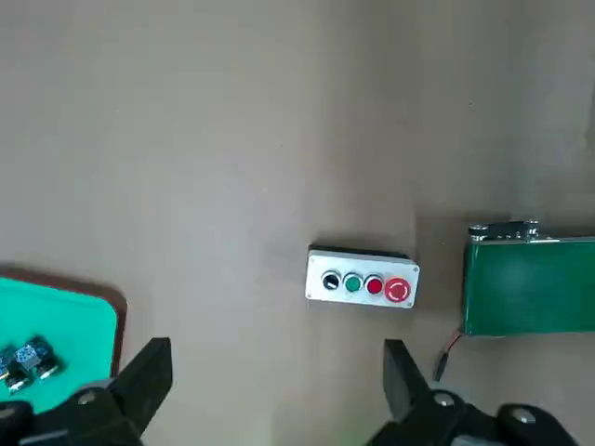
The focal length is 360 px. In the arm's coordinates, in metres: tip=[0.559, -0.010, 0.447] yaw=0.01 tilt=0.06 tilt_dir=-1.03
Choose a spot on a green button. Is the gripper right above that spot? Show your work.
Green button: at (351, 281)
Going straight down, the gripper lands at: (290, 210)
Error right in the image ≈ 0.093 m
Error up in the image ≈ -0.097 m
Image right, in the arm's axes = (cos(yaw), sin(yaw)) = (cos(0.01), sin(0.01)) = (1.000, 0.010)
Image up, in the arm's axes = (-sin(yaw), cos(yaw)) = (-0.010, 1.000)
Move = error right × image right + error up × image up = 0.093 × (1.000, 0.010) + (-0.097) × (-0.010, 1.000) = (0.094, -0.096) m
Goal = tip + move = (0.559, -0.010) + (0.094, -0.096) = (0.653, -0.106) m
Length of the move = √(0.094² + (-0.096)²) = 0.134 m
Lined up (within 0.02 m)? 0.134 ≥ 0.02, so no
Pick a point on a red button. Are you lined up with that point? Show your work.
Red button: at (397, 288)
Going straight down, the gripper lands at: (290, 210)
Error right in the image ≈ 0.159 m
Error up in the image ≈ -0.107 m
Image right, in the arm's axes = (cos(yaw), sin(yaw)) = (cos(0.01), sin(0.01)) = (1.000, 0.010)
Image up, in the arm's axes = (-sin(yaw), cos(yaw)) = (-0.010, 1.000)
Move = error right × image right + error up × image up = 0.159 × (1.000, 0.010) + (-0.107) × (-0.010, 1.000) = (0.160, -0.105) m
Goal = tip + move = (0.559, -0.010) + (0.160, -0.105) = (0.719, -0.115) m
Length of the move = √(0.160² + (-0.105)²) = 0.191 m
Lined up (within 0.02 m)? 0.191 ≥ 0.02, so no
